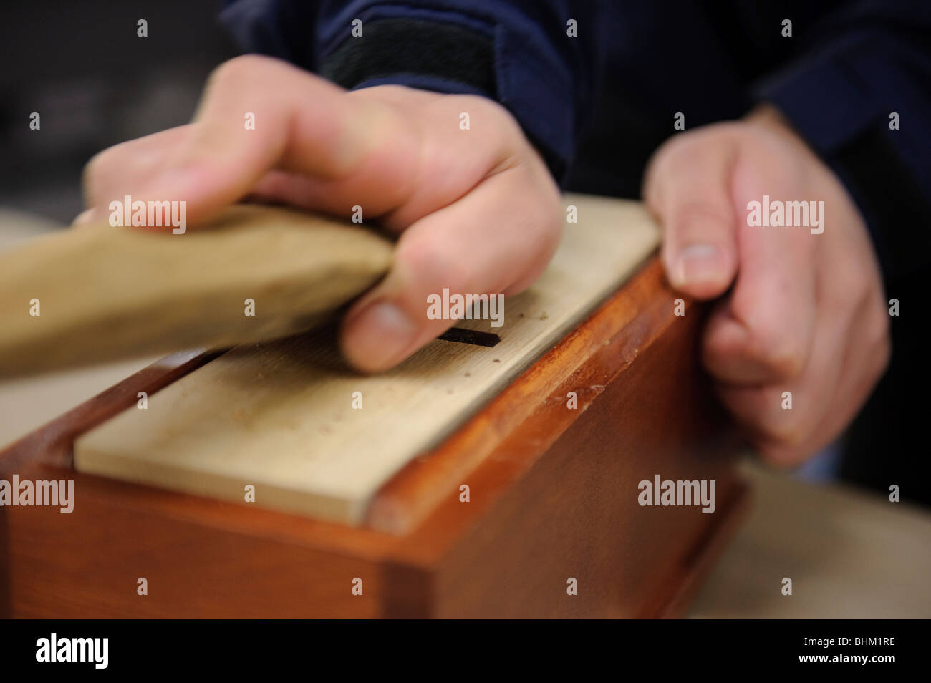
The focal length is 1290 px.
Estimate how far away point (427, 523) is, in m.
0.316
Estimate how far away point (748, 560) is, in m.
0.519
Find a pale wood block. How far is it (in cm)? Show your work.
Position in the image: (312, 391)
Edges: (79, 470), (657, 242)
Size in the image = sqrt((657 - 79)**2 + (470 - 242)**2) = 621 px
True size ~ 17.0 cm
Depth = focal length * true size / size in the image = 1290 * 17.0 / 621 = 35.3 cm
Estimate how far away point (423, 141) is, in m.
0.366
